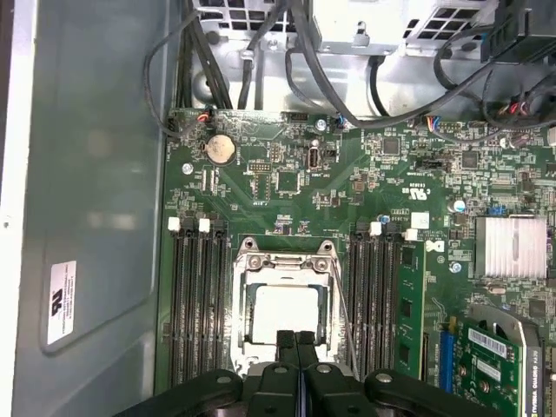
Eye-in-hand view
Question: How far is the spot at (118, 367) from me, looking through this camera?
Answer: 0.191 metres.

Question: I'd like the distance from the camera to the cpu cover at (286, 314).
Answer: 0.236 metres.

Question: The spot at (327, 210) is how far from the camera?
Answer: 0.247 metres.

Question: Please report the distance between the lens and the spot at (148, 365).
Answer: 0.238 metres.

